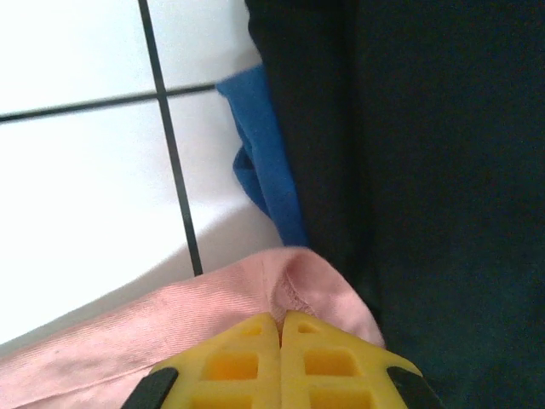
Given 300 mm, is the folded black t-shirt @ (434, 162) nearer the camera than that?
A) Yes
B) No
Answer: A
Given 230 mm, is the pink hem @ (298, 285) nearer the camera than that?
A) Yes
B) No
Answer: A
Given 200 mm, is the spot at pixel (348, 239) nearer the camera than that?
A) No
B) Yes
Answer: B
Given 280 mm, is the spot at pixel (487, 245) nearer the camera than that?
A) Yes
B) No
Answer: A
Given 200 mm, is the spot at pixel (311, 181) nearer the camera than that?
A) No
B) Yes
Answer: B
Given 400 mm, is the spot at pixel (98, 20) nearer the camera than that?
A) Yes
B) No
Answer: A
